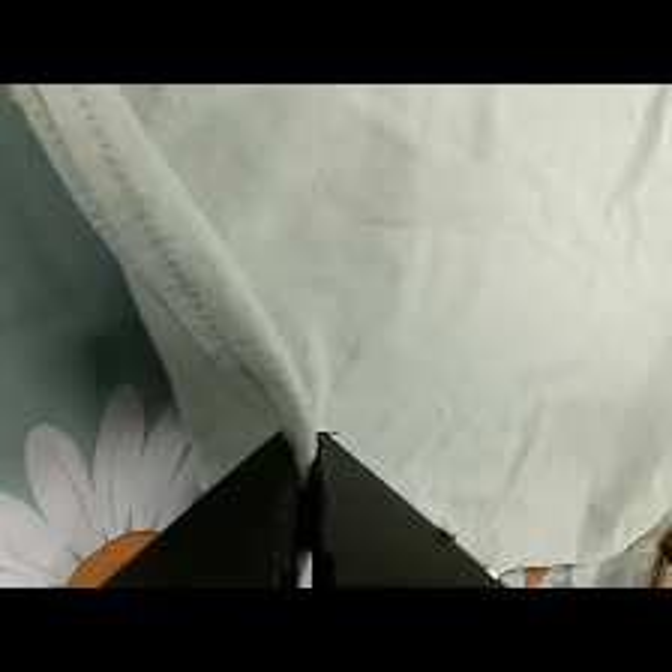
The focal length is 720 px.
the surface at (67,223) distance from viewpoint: 16.3 centimetres
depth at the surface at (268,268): 21.3 centimetres
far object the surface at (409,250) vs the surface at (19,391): the surface at (409,250)
